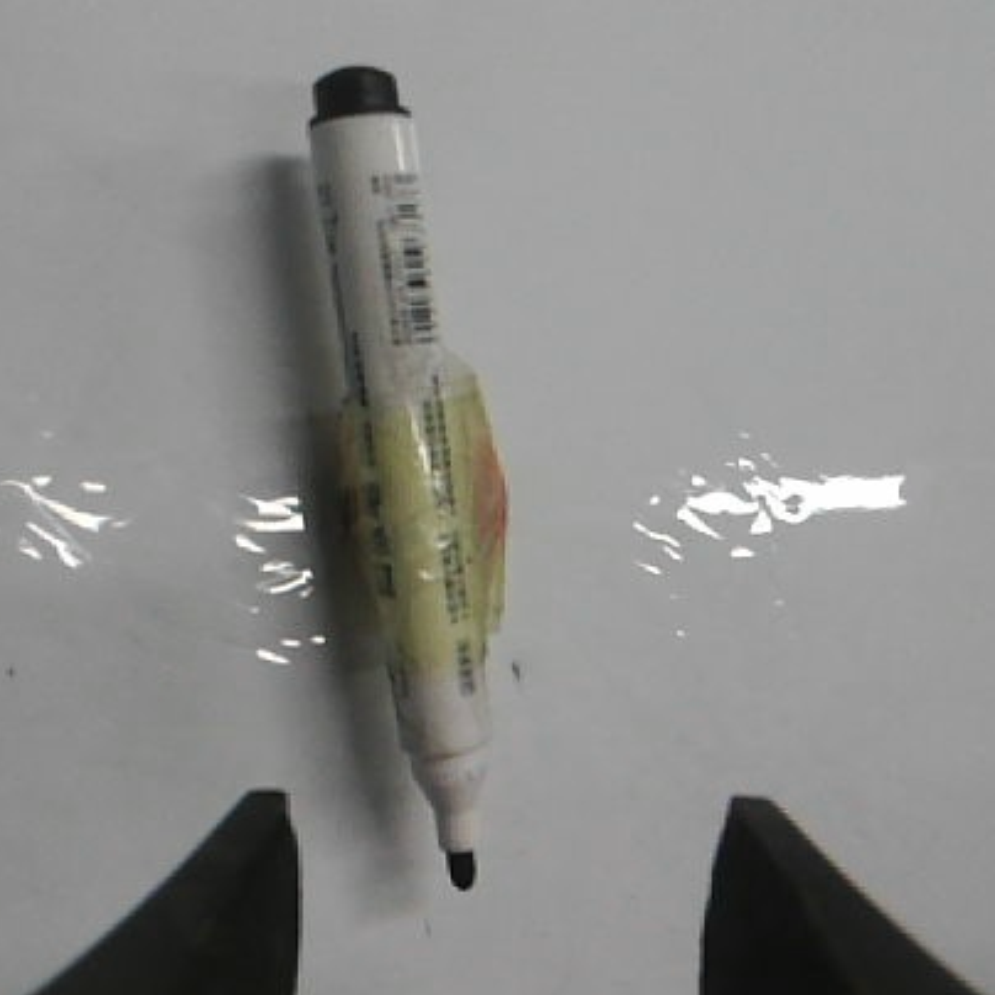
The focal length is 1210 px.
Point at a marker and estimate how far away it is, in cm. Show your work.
Location: (422, 471)
Opposite edges: (341, 71), (482, 778)
Apparent size = √((482 − 341)² + (778 − 71)²) = 721 px
Physical size ≈ 11.1 cm
Distance from the camera = focal length × physical size ÷ apparent size = 1210 × 11.1 ÷ 721 = 18.6 cm
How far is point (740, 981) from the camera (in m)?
0.107
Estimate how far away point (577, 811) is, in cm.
21.8
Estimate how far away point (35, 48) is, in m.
0.174
